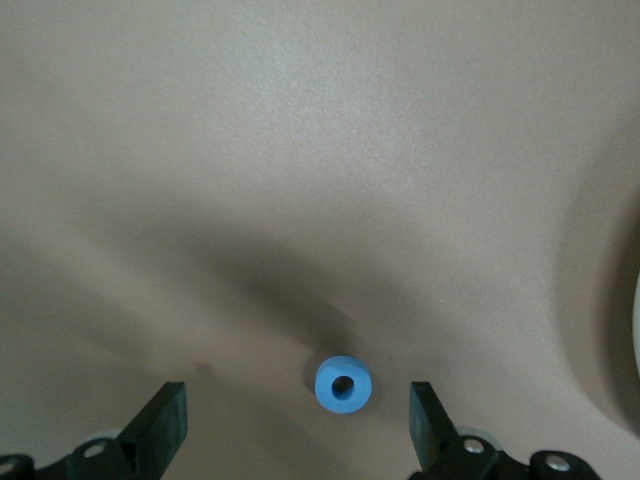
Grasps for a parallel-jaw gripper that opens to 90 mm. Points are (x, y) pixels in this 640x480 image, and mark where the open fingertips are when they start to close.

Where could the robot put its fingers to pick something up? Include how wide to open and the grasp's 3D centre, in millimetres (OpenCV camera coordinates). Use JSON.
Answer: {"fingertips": [[290, 389], [392, 376]], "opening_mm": 47, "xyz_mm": [8, 64, 178]}

